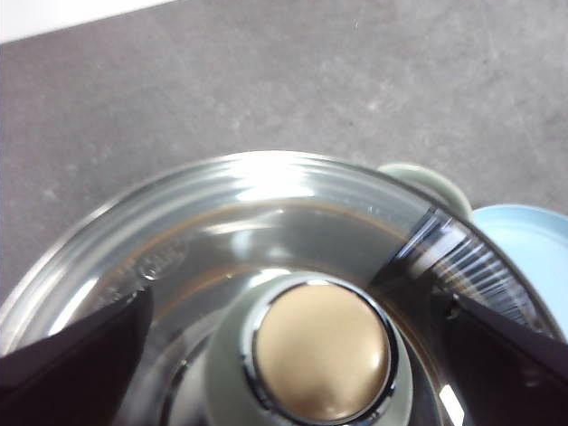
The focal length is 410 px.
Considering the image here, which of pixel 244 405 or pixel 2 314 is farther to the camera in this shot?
pixel 2 314

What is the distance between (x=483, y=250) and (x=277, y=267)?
10.8 cm

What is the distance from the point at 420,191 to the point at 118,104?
1.086ft

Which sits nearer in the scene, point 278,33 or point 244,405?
point 244,405

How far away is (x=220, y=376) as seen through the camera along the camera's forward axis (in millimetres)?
128

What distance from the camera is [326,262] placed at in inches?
9.11

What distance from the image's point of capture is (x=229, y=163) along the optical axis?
220 millimetres

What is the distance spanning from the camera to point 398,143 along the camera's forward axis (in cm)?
43.0

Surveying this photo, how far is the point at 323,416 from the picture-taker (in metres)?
0.109

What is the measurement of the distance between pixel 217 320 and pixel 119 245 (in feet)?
0.204

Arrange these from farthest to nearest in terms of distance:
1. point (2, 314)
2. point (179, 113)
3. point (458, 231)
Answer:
point (179, 113) → point (458, 231) → point (2, 314)

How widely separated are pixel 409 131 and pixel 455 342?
0.359 m

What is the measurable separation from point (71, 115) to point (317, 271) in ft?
1.063

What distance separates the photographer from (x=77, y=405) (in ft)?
0.306

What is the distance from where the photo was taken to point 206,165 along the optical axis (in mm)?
221

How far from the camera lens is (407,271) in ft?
0.735

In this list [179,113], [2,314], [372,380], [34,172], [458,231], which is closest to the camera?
[372,380]

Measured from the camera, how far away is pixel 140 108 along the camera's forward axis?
1.401 feet

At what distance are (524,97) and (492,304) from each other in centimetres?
38.7

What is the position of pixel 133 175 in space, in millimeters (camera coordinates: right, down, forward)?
(-137, -34, 379)

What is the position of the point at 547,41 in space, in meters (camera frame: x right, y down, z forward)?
(0.360, -0.235, 0.556)

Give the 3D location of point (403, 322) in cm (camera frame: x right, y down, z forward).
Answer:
(6.9, 6.3, 23.6)

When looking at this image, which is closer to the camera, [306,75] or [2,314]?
[2,314]
